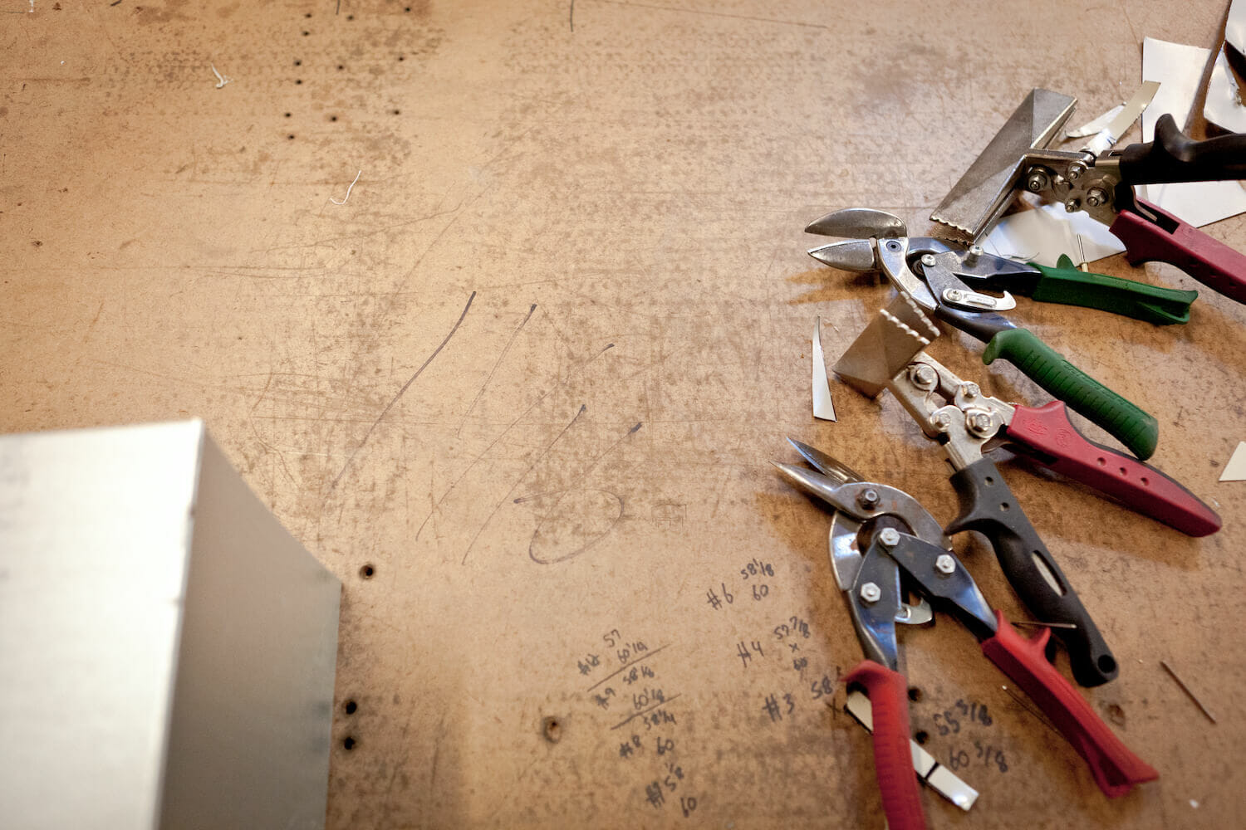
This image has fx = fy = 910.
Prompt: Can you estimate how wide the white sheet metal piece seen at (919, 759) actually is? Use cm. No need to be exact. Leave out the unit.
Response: 1

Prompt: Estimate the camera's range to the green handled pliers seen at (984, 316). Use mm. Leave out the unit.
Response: 554

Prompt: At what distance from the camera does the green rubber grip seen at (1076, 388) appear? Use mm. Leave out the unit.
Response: 509

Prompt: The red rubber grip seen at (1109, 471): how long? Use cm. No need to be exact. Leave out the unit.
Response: 13

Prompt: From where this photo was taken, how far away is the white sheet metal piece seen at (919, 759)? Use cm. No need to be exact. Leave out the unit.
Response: 46

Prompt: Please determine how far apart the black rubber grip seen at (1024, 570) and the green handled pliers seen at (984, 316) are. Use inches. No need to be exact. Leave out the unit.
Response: 6

